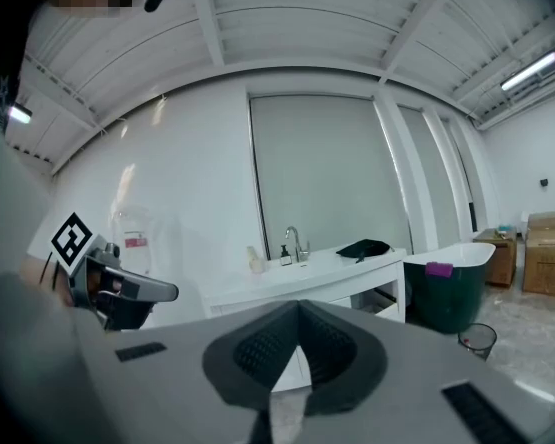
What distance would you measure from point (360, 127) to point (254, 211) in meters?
1.526

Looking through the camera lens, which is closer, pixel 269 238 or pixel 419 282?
pixel 419 282

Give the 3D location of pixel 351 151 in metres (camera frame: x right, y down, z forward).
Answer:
(0.752, -0.743, 1.373)

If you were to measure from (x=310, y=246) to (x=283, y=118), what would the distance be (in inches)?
52.03

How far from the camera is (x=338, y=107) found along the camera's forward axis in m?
1.443

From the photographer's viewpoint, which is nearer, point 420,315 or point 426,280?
point 426,280

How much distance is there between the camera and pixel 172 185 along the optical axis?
1182mm

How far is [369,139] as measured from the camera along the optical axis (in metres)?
1.403

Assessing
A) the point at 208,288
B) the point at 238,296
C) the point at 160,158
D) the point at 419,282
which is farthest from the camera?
the point at 160,158

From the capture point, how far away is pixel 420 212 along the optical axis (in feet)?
3.817

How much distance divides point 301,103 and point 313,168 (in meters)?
0.841

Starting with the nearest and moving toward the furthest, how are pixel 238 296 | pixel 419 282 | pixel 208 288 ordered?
pixel 238 296 → pixel 419 282 → pixel 208 288

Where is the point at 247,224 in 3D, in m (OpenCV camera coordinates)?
(-0.227, 0.018, 1.138)

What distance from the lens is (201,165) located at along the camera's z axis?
1202mm

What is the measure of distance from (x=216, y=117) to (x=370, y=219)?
70.58 inches

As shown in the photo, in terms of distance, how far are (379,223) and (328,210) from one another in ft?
1.861

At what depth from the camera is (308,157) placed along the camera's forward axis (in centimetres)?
135.3

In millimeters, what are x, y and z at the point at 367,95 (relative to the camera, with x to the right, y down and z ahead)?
(1114, -1671, 1419)

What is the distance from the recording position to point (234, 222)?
114.0 cm

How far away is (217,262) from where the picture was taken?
3.622ft

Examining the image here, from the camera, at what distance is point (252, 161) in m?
1.262

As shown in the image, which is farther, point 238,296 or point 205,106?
point 205,106

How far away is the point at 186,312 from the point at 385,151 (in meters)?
2.558
